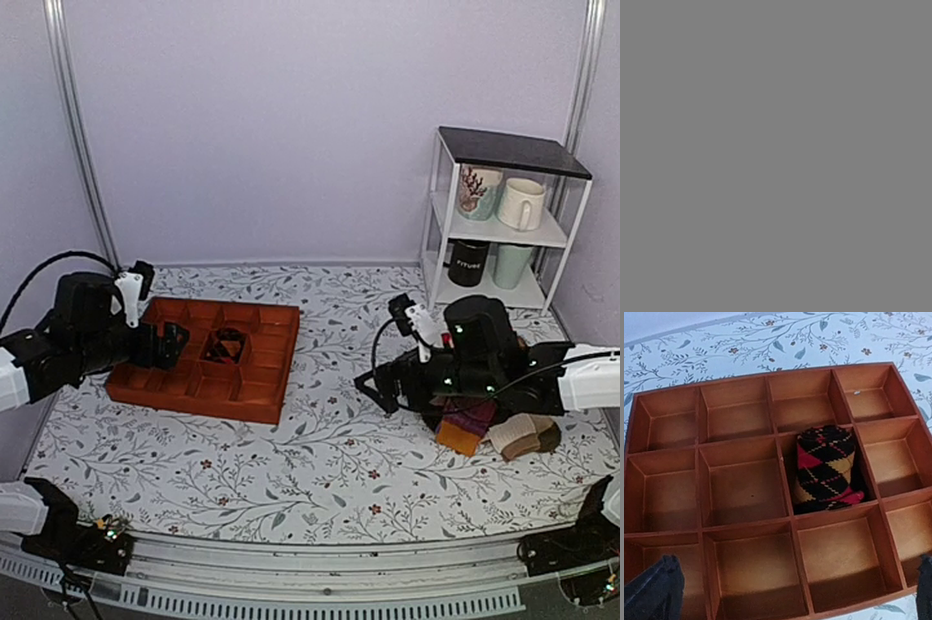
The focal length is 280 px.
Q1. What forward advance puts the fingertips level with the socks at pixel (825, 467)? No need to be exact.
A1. 0.15 m.

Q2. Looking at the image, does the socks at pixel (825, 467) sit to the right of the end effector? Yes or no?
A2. Yes.

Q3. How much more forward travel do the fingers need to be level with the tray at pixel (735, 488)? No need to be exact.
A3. 0.18 m.

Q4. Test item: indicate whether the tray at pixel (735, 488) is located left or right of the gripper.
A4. Left.

